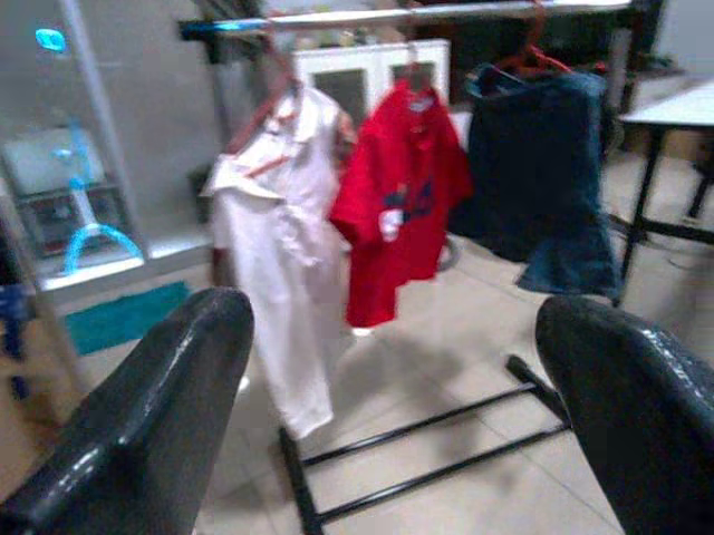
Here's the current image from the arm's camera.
Estimate the distance from the camera to the spot at pixel (288, 206).
Answer:
67.7 cm
What's the range from the camera to the spot at pixel (221, 434)?
Answer:
8.9 cm
The spot at pixel (436, 108) is how far from the camera?
Answer:
81.6 cm
